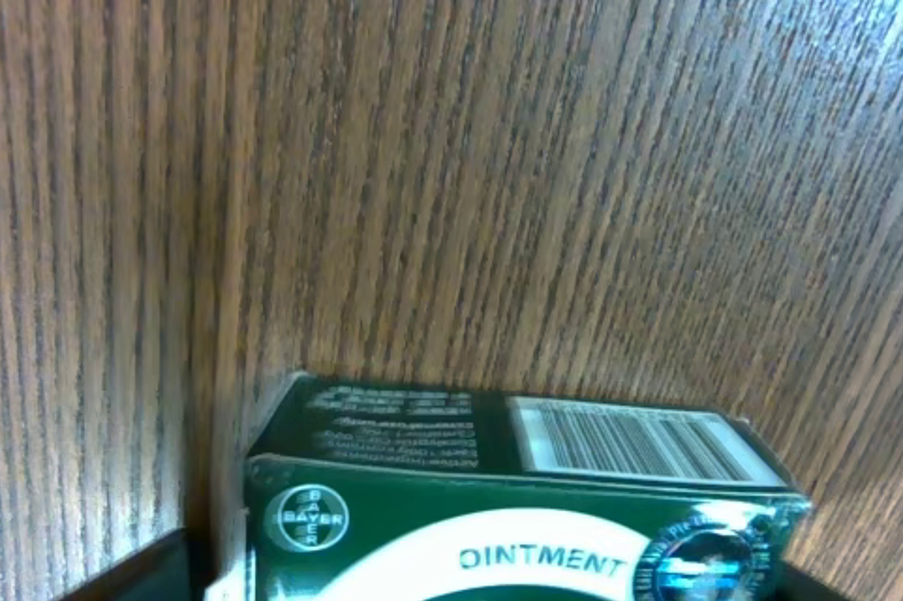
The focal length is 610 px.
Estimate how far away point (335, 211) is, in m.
0.082
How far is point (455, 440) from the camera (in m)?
0.074
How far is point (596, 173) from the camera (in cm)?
8.2
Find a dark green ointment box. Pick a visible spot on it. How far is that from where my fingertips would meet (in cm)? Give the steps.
Where the fingertips would meet: at (468, 559), depth ≈ 9.5 cm
Dark green ointment box: at (498, 534), depth ≈ 6.8 cm
Forward = object depth - fingertip depth = 6.8 - 9.5 = -2.7 cm
Right of the fingertips ≈ 0.3 cm
Down from the fingertips ≈ -1.3 cm
Distance = √(forward² + right² + down²) = √((-2.7)² + 0.3² + (-1.3)²) = 3.0 cm
